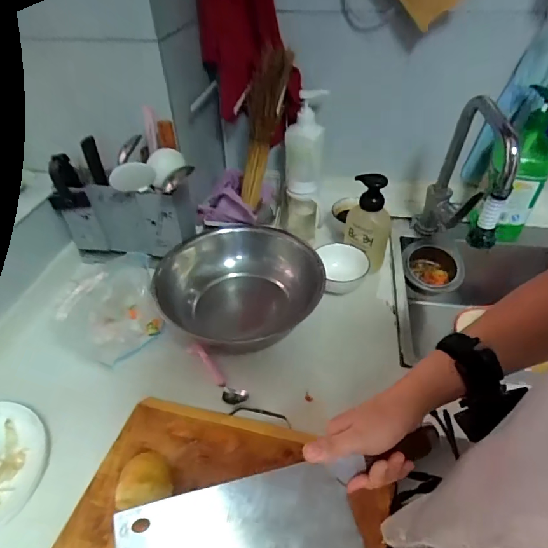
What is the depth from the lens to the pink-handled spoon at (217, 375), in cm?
63.1
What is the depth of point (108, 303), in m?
0.603
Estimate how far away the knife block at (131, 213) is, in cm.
76.8
